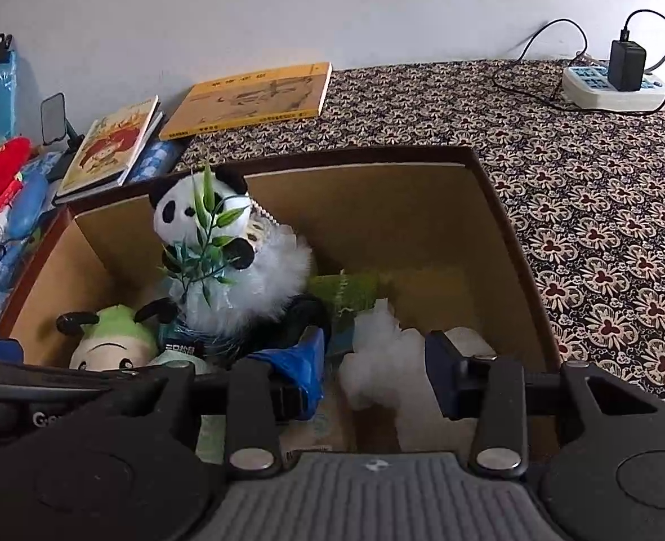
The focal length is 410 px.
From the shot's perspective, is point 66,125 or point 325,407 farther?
point 66,125

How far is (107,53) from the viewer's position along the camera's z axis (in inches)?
24.62

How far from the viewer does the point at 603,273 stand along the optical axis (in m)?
0.29

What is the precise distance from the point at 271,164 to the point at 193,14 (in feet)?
1.64

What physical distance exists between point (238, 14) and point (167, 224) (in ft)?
1.69

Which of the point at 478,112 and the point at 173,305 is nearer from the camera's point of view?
the point at 173,305

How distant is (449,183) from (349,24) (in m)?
0.47

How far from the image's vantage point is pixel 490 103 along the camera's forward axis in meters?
0.50

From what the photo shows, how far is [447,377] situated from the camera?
9.4 cm

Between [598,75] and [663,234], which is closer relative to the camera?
[663,234]

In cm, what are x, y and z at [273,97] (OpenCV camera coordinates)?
(-9.0, -25.0, 57.6)

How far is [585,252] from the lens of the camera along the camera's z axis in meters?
0.31

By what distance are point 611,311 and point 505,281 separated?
0.14 meters

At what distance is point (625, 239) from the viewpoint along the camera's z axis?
0.31 meters

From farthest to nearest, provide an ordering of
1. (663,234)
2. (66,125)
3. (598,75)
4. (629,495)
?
(66,125) > (598,75) > (663,234) > (629,495)

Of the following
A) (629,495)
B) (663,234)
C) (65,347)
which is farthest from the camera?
(663,234)

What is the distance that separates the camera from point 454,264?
314 millimetres

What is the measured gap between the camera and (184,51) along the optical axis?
0.63 meters

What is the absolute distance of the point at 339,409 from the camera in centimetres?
21.7

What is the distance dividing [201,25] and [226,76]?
0.343 feet

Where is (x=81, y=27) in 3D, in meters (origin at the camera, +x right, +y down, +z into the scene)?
(-0.486, -0.430, 0.582)

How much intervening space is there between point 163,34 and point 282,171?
53.5 centimetres

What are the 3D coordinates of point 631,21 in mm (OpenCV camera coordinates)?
(517, -432, 500)
